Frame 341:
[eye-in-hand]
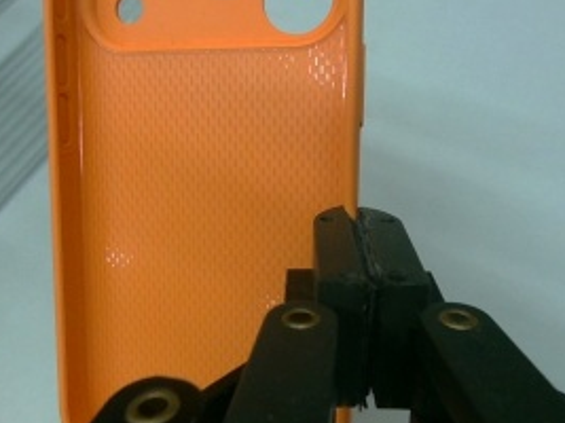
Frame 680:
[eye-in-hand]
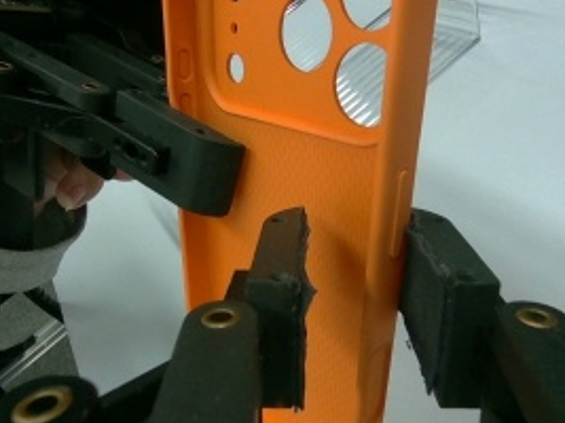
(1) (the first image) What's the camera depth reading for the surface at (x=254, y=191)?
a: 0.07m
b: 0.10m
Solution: b
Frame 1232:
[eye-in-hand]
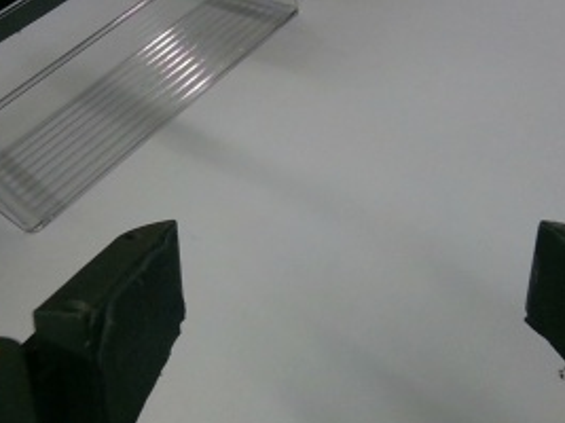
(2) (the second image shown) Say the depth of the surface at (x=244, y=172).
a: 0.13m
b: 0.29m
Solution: a
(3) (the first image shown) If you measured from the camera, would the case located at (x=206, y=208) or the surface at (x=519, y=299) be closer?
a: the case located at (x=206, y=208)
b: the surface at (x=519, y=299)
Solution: a
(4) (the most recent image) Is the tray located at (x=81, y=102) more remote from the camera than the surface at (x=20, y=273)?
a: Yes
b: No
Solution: a
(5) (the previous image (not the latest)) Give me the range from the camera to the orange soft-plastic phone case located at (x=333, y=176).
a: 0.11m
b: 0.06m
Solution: a
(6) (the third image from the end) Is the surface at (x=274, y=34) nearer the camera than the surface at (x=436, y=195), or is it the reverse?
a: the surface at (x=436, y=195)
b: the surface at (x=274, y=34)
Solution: b
